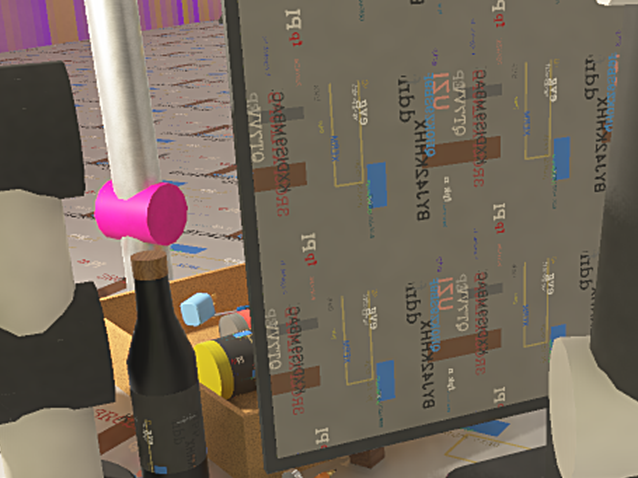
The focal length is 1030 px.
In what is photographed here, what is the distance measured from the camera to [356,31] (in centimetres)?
70.1

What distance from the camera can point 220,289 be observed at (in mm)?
1335

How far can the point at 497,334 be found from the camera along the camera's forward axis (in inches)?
31.58

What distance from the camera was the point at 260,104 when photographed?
691mm

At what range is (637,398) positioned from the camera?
1.961ft

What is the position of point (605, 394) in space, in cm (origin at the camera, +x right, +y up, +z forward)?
(17.0, -9.2, 60.1)

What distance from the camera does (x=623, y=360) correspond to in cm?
59.0

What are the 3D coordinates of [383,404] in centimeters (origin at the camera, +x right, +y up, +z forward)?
(4.9, -12.7, 78.2)

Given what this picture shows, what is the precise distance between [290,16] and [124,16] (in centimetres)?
59.5

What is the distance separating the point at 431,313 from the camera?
2.548 ft

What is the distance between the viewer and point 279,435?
2.486 ft

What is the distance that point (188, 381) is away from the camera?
88.3 centimetres

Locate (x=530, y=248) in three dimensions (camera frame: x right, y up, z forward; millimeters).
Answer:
(164, -8, 793)
